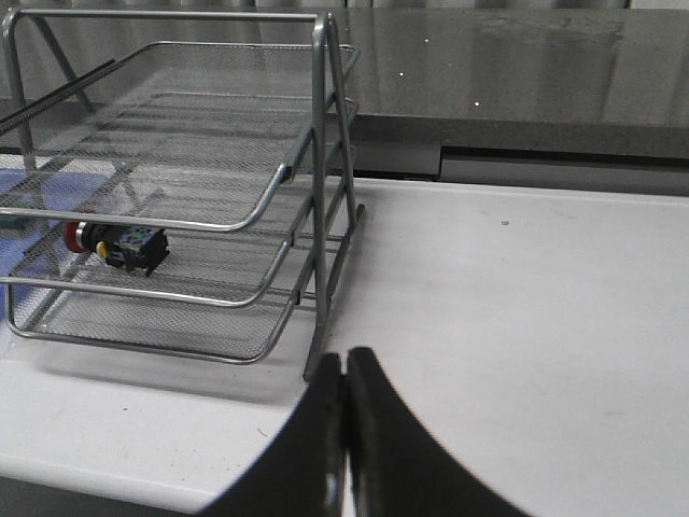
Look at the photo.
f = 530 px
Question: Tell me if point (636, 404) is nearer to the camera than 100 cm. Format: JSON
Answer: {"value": true}

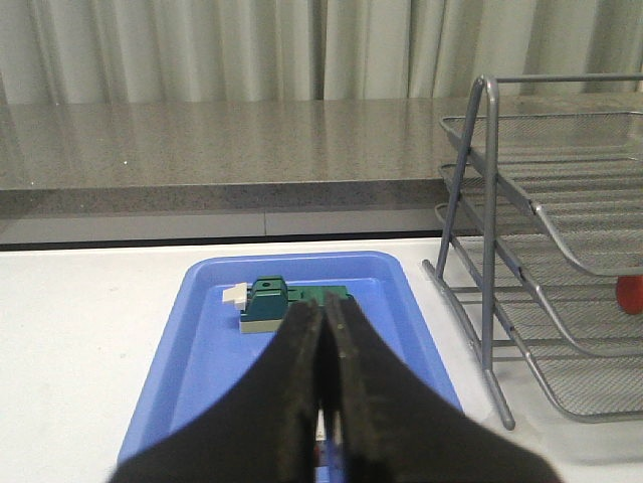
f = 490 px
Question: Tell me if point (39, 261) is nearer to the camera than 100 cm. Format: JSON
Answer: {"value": true}

